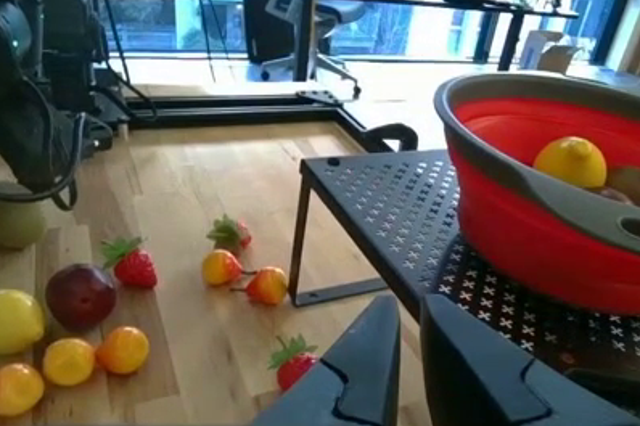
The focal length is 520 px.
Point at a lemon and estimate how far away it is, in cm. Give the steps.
Location: (5, 312)
Endpoints: (6, 290), (6, 354)
Apparent size = 354 - 290 = 64 px
True size: about 4.3 cm
Distance = focal length * true size / apparent size = 520 * 4.3 / 64 = 34.9 cm
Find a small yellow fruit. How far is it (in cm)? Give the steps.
Location: (69, 359)
Endpoints: (68, 338), (68, 385)
Apparent size = 385 - 338 = 47 px
True size: about 3.0 cm
Distance = focal length * true size / apparent size = 520 * 3.0 / 47 = 33.2 cm
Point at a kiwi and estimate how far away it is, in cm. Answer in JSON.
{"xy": [8, 222], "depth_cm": 43.6}
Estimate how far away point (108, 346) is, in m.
0.349
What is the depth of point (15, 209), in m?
0.440
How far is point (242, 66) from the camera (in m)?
3.423
